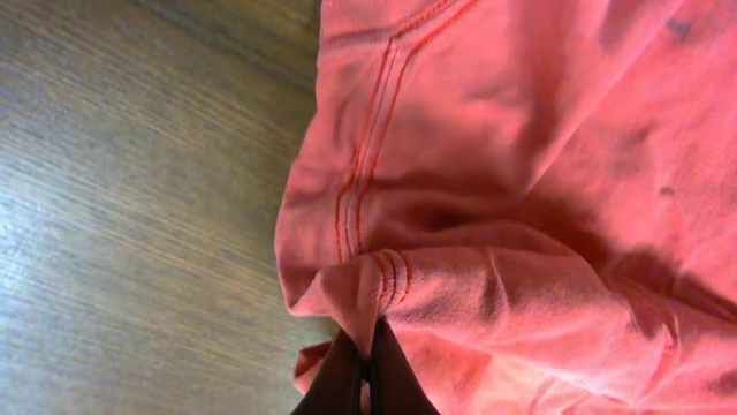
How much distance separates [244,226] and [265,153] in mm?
29

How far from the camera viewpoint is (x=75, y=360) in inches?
5.72

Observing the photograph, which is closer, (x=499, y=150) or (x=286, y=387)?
(x=499, y=150)

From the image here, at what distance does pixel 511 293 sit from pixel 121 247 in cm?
14.4

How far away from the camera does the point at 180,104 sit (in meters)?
0.127

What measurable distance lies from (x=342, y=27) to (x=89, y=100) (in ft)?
0.287

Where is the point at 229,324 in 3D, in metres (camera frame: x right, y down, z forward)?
(-0.057, 0.047, 0.151)

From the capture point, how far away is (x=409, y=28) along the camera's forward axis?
12.6 centimetres

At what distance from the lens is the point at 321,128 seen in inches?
5.20

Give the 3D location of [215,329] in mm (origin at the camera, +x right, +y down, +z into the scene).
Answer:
(-62, 49, 151)

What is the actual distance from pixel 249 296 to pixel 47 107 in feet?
0.306

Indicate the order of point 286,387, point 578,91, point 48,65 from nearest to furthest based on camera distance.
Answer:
point 48,65 → point 578,91 → point 286,387

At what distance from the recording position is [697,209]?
165 millimetres

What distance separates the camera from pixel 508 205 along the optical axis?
15.0 centimetres

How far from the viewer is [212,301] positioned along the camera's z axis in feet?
0.484

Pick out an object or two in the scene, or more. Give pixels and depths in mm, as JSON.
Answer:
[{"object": "shirt", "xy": [507, 208], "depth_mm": 150}]

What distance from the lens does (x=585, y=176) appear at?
15.3 centimetres

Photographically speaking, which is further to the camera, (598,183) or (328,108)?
(598,183)
